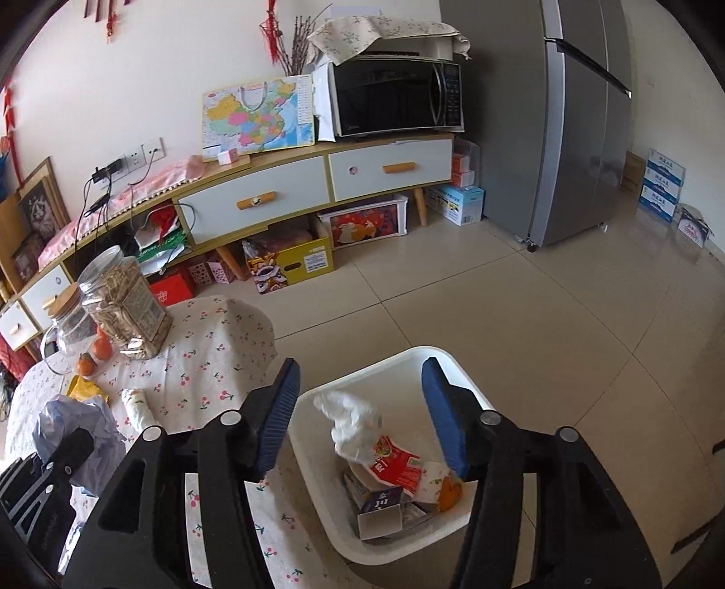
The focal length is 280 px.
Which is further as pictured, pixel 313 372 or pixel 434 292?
pixel 434 292

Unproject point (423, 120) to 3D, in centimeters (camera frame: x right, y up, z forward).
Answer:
(20.1, 58.2, 78.1)

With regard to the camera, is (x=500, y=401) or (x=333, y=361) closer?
(x=500, y=401)

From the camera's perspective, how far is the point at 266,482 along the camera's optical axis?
0.666ft

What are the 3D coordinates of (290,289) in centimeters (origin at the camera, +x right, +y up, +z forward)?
(-23.9, 2.2, 90.8)

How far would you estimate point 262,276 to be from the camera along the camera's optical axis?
86.5cm

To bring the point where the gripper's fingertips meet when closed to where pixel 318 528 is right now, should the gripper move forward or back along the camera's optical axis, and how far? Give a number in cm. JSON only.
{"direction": "forward", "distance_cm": 7.9}

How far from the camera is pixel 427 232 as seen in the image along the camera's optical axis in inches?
43.76

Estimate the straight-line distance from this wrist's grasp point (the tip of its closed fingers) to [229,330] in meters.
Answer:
0.30

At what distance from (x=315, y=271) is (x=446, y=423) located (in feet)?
2.88

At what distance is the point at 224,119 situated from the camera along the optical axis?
0.77 m

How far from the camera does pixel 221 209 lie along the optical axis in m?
0.76

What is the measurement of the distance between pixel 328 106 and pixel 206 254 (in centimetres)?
68.5

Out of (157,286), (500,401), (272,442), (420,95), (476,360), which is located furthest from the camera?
(157,286)

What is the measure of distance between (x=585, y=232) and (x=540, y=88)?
0.80 metres

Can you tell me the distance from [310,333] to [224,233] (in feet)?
1.42

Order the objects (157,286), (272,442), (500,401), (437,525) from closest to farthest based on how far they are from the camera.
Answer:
(272,442), (437,525), (500,401), (157,286)

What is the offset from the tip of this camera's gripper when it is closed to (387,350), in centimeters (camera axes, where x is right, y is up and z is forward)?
(6.1, -10.0, 56.9)

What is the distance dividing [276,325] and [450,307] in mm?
511

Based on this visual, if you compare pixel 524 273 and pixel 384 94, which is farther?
pixel 524 273

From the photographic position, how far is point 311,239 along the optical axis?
3.321ft

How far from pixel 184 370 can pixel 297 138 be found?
84.4 cm

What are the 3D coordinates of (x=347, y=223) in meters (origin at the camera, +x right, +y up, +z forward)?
(-0.057, 0.267, 1.011)

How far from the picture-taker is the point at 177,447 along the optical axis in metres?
0.06

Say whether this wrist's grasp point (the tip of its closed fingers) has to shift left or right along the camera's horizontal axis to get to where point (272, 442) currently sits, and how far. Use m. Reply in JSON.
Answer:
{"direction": "left", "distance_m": 0.029}

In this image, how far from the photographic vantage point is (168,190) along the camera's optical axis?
0.66 meters

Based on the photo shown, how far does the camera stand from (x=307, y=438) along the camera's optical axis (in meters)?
0.32
